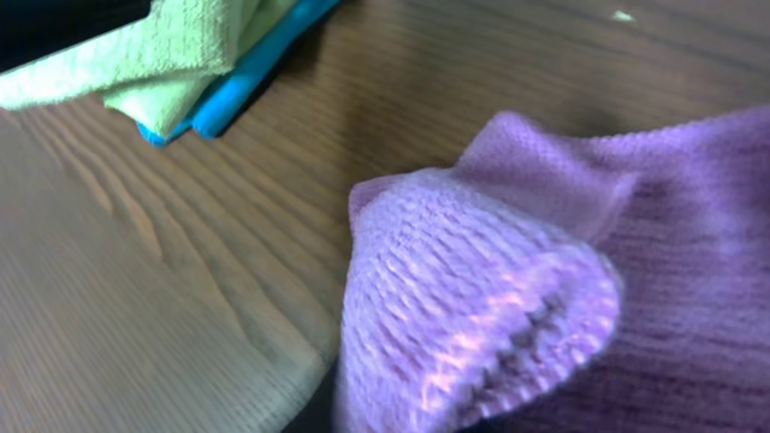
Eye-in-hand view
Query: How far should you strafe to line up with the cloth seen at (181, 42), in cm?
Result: Left: 9.2 centimeters
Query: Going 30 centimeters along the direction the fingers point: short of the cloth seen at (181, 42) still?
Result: No
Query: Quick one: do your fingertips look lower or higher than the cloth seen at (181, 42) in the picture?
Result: Lower
